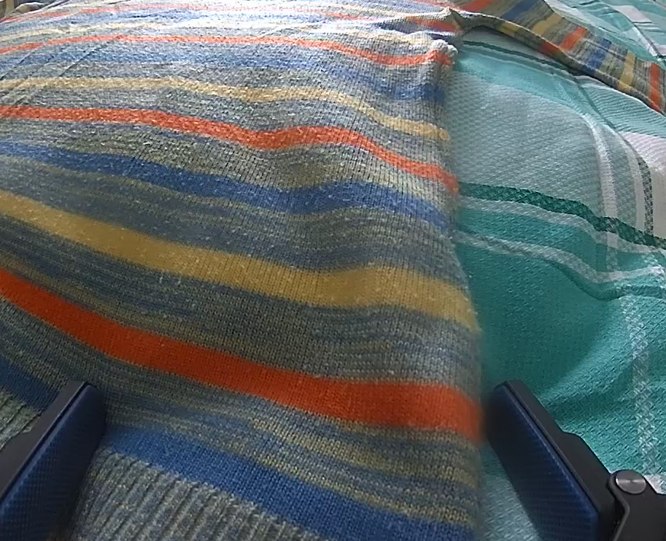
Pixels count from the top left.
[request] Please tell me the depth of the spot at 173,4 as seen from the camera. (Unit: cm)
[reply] 25.2 cm
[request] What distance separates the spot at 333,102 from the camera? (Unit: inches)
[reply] 6.3 in
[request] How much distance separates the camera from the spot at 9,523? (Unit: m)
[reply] 0.054 m
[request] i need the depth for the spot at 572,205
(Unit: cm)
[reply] 14.2 cm
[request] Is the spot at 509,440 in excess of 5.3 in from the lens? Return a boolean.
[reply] false
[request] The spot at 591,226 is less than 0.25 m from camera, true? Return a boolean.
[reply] true
